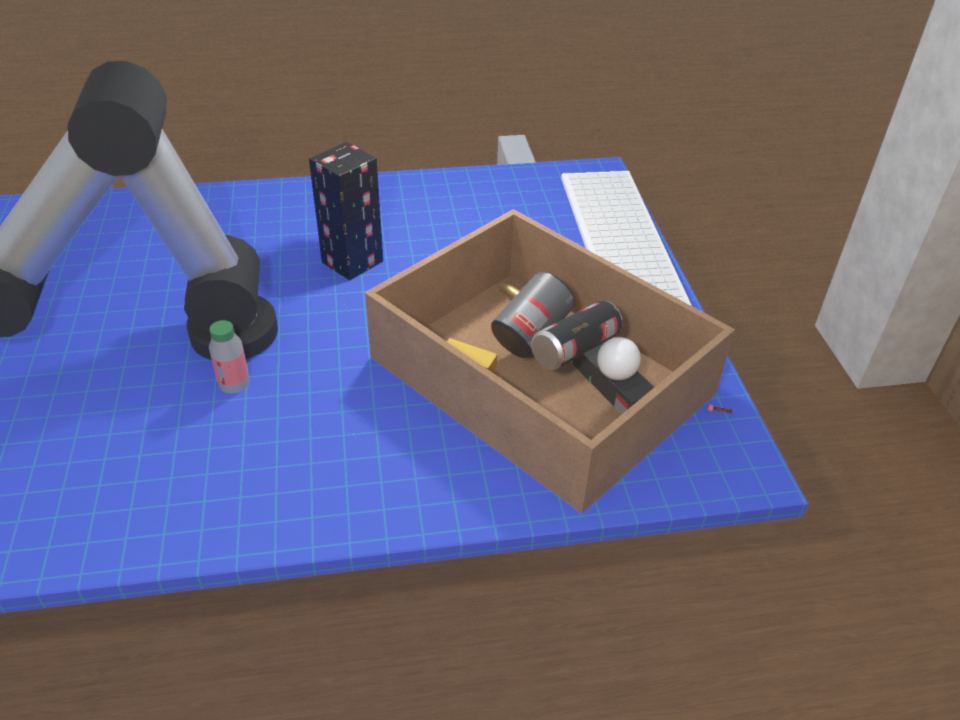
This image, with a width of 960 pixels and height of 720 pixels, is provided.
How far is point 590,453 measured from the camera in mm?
999

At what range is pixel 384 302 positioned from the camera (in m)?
1.179

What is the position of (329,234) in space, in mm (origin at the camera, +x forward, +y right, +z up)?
(1378, -238, 199)

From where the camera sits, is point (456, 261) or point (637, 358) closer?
point (637, 358)

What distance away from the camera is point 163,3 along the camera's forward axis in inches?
182.94

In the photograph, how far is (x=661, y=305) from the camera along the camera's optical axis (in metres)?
1.213

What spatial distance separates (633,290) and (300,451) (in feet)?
1.682

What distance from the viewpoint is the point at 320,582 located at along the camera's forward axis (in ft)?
6.741

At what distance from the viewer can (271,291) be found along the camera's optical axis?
4.537ft

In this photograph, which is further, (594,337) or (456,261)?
(456,261)

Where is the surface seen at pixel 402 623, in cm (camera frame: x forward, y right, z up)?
(198.1, -17.6, -59.9)

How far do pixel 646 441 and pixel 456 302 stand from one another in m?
0.393

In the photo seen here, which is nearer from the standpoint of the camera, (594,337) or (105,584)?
(105,584)

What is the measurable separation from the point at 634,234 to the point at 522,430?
1.821 feet

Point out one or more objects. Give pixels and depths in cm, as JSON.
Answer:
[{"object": "can", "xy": [576, 334], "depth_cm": 111.9}, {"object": "bottle", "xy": [228, 358], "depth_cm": 117.1}]

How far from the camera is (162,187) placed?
108.6 centimetres

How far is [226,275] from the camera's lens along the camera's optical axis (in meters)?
1.180

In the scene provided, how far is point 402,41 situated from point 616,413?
3612mm
